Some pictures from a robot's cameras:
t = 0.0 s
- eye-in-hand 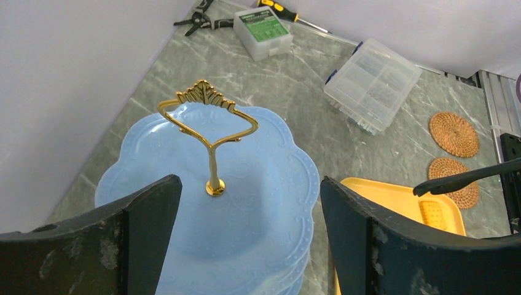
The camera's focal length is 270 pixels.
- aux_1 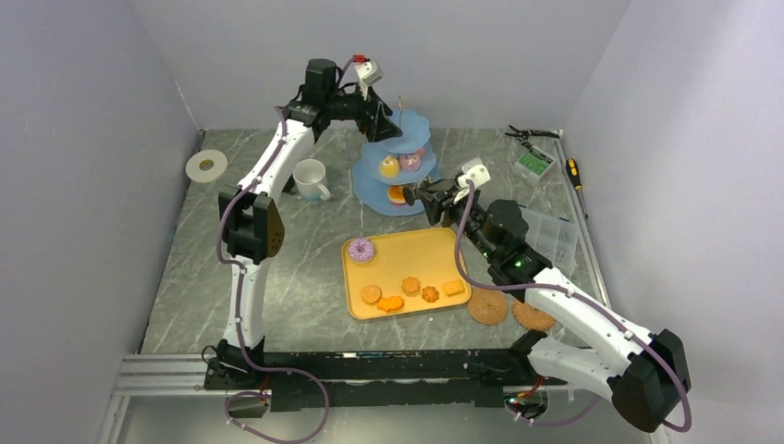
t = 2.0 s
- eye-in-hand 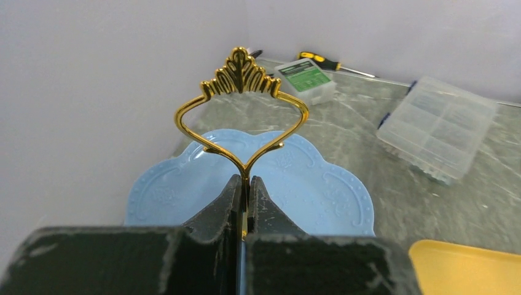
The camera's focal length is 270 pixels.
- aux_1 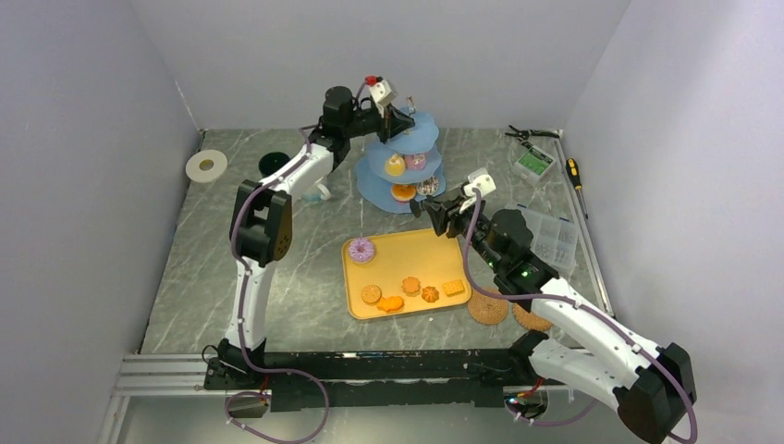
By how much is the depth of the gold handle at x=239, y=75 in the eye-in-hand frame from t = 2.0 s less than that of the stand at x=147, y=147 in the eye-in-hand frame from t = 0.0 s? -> 103 mm.
